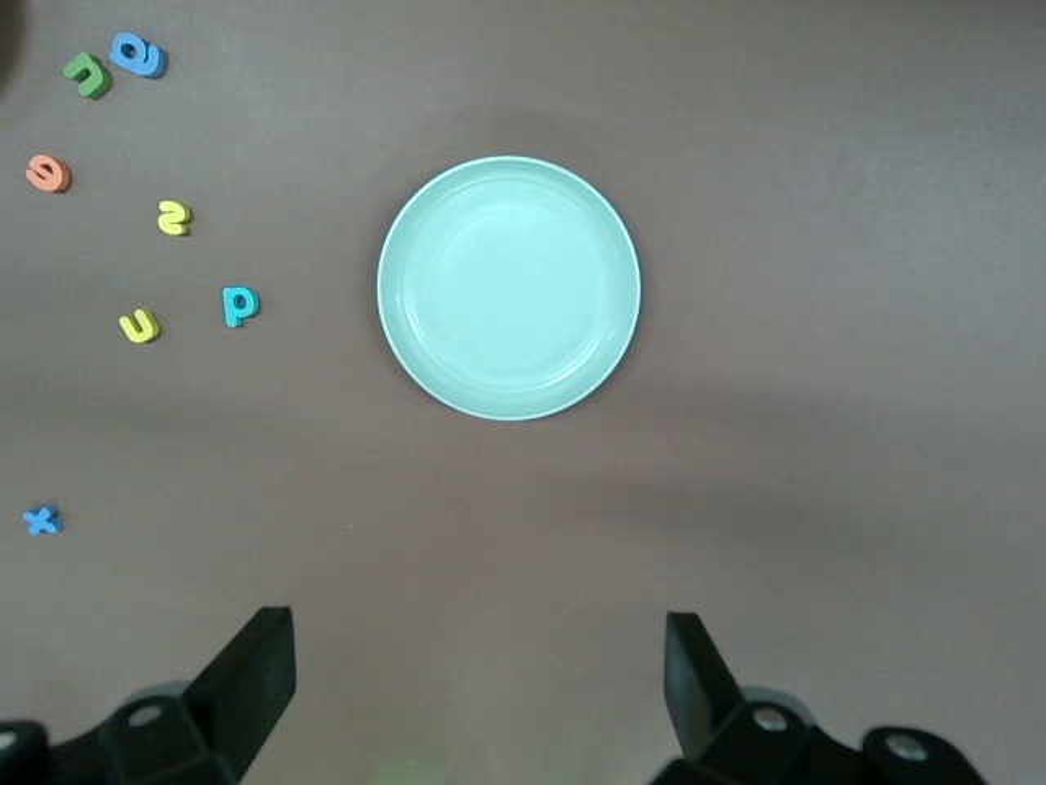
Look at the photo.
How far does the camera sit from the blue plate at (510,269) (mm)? 494
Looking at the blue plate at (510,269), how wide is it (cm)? 19.8
